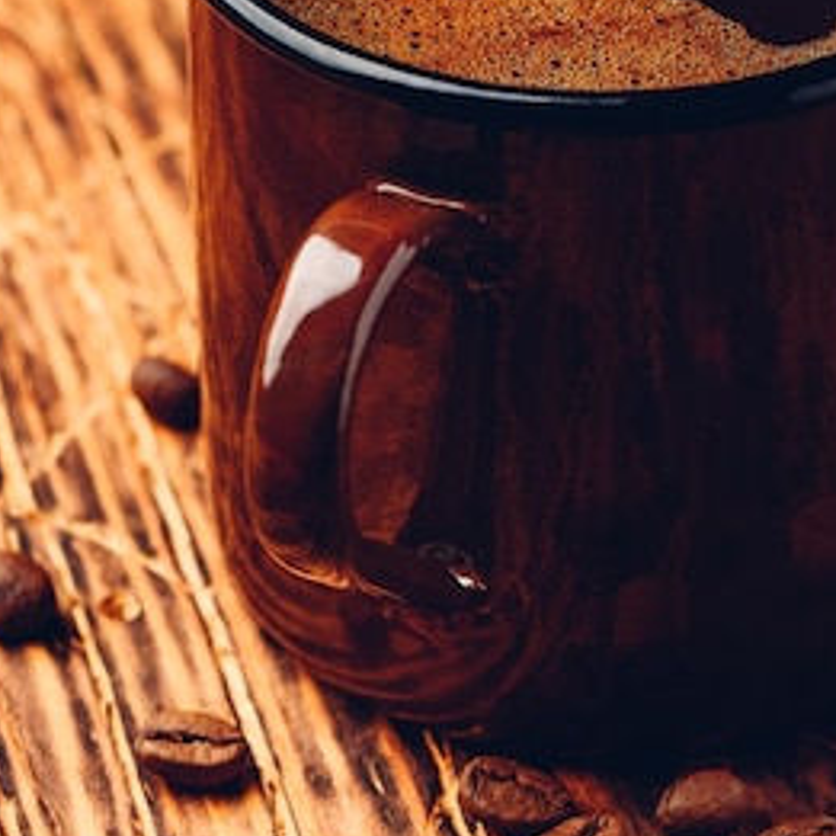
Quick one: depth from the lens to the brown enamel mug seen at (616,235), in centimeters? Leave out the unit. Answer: 39.6
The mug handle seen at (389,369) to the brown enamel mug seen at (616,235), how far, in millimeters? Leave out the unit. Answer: 24
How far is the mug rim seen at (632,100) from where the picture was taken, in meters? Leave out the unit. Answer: 0.387
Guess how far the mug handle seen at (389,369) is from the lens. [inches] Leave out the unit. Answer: 15.7
